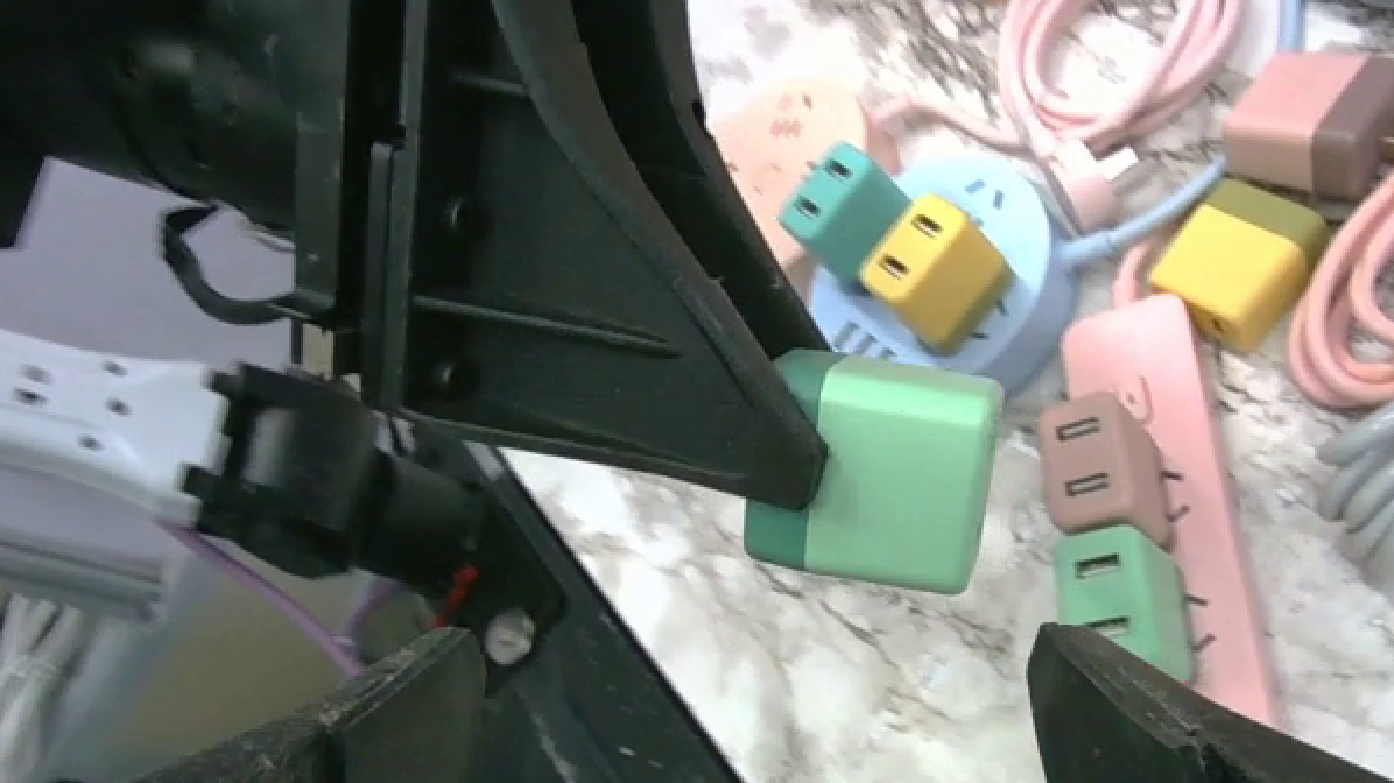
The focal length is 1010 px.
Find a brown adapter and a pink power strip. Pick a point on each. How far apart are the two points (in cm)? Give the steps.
Brown adapter: at (1315, 122), depth ≈ 31.4 cm
Pink power strip: at (1129, 350), depth ≈ 34.3 cm
Offset in the image plane ≈ 8.3 cm
Depth offset = 34.3 - 31.4 = 2.9 cm
Distance = sqrt(offset in the image plane^2 + depth offset^2) = sqrt(8.3^2 + 2.9^2) = 8.8 cm
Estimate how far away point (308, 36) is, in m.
0.168
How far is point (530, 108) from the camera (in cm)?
17.5
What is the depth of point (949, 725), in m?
0.369
